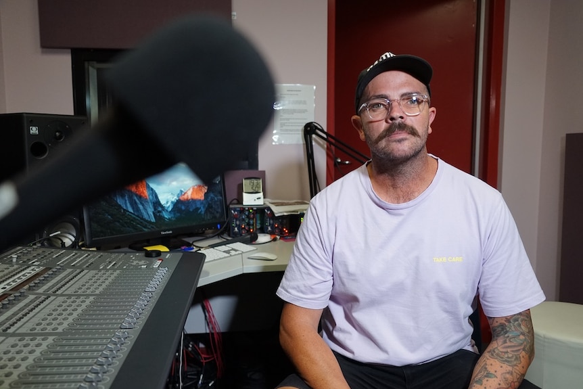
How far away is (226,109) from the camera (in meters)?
0.26

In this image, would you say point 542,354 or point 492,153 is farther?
point 492,153

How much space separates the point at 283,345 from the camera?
1.16 metres

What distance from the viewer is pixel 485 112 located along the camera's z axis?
8.60 feet

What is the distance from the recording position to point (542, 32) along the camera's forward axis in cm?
247

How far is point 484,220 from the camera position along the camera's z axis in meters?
1.16

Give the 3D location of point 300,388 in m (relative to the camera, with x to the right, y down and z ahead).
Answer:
(0.03, 0.54, 1.04)

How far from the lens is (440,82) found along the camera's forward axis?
2.76 m

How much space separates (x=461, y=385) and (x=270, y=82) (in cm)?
116

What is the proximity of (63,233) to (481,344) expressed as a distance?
1617 mm

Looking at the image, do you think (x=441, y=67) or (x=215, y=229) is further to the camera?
(x=441, y=67)

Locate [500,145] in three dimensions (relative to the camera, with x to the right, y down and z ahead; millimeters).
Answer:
(1431, -338, 2549)

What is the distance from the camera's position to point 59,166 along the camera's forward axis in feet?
0.79

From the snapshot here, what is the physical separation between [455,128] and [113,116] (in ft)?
9.48

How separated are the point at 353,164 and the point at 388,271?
173 centimetres

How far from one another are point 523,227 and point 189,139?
9.48 feet

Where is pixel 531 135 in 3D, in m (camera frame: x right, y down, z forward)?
(1.63, -0.40, 2.53)

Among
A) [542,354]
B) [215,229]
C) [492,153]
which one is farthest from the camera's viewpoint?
[492,153]

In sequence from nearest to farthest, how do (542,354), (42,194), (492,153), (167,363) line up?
(42,194) → (167,363) → (542,354) → (492,153)

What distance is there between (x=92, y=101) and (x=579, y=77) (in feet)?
9.31

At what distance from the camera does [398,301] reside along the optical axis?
1.14 m

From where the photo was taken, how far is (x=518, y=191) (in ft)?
8.39
